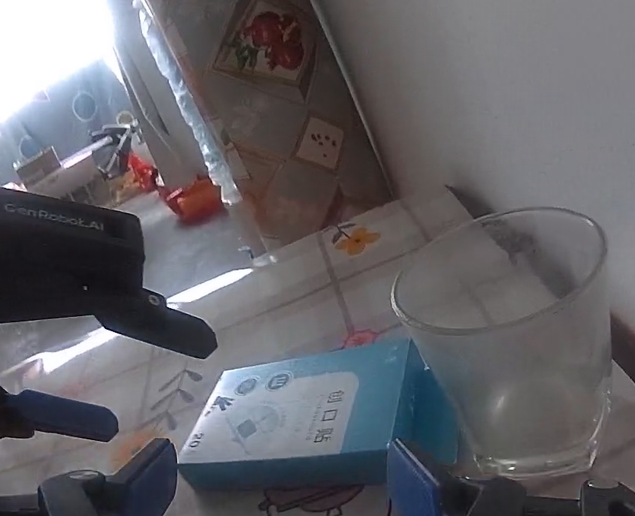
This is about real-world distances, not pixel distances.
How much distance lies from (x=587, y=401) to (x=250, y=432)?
145 millimetres

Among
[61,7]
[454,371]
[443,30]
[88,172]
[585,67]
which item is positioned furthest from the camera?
[61,7]

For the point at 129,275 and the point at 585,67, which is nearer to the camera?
the point at 129,275

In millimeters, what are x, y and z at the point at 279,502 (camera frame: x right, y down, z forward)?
(-16, 103, 222)

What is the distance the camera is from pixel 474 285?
192 millimetres

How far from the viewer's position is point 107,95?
11.764ft

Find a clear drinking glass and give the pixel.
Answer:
(505,343)

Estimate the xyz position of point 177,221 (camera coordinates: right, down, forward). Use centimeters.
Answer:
(-62.5, -16.8, 247.6)

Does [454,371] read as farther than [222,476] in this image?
No

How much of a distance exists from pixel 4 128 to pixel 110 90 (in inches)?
32.93

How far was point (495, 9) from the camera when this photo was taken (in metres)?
0.251

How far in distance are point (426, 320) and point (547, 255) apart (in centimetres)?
4.9

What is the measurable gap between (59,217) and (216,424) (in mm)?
137

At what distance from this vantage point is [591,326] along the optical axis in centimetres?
14.6

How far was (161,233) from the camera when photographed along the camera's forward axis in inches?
95.46

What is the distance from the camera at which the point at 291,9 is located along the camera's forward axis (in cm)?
64.9

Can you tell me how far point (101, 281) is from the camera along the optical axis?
0.547 feet

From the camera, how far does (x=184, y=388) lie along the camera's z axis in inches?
13.20
